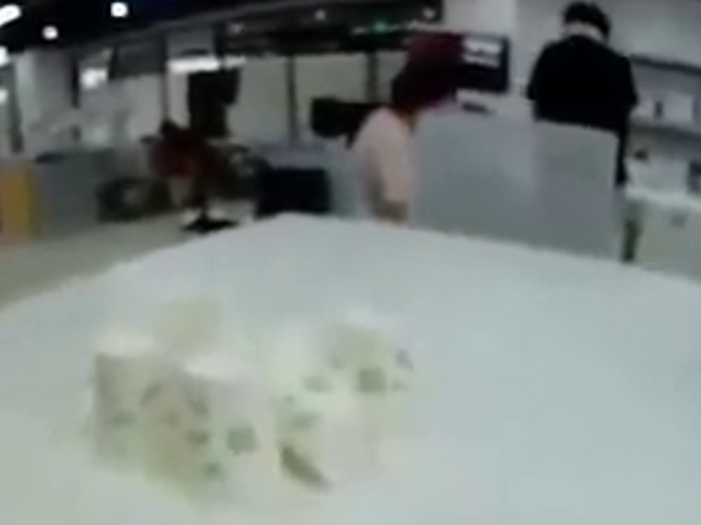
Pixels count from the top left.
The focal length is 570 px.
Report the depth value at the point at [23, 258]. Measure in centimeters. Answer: 404.0
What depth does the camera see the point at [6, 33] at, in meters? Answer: 4.680
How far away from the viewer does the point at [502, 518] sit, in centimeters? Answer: 32.3
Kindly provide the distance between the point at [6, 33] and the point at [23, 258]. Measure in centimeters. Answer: 252.6
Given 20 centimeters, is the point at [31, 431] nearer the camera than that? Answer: No.
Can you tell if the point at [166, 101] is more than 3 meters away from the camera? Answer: Yes.
